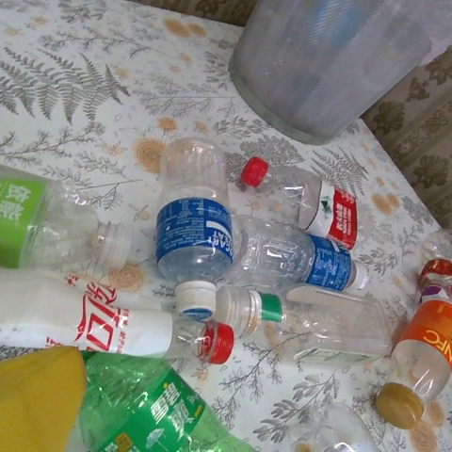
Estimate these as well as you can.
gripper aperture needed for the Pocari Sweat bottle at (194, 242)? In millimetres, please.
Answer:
59 millimetres
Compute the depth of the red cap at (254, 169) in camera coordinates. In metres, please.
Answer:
0.399 metres
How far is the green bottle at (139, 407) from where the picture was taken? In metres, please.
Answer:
0.198 metres
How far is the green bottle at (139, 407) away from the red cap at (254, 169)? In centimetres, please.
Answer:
26.4 centimetres
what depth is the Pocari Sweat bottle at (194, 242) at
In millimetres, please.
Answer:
277 millimetres
